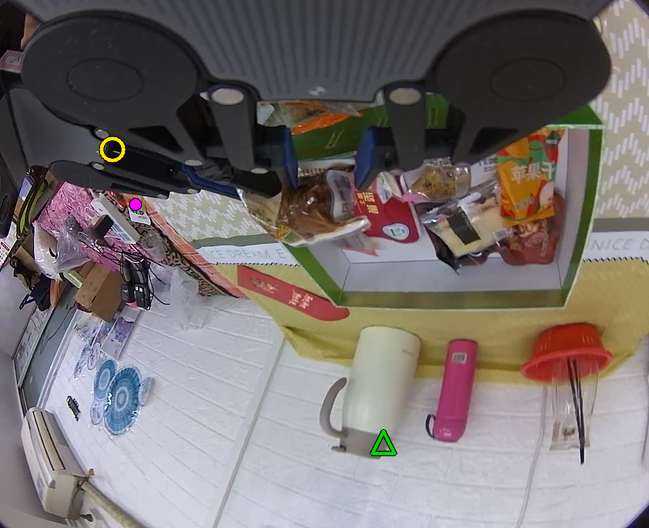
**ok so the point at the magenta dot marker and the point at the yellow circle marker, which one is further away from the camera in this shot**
the point at the magenta dot marker

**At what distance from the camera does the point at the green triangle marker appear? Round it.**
47 cm

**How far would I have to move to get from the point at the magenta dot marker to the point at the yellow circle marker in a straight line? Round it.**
59 cm

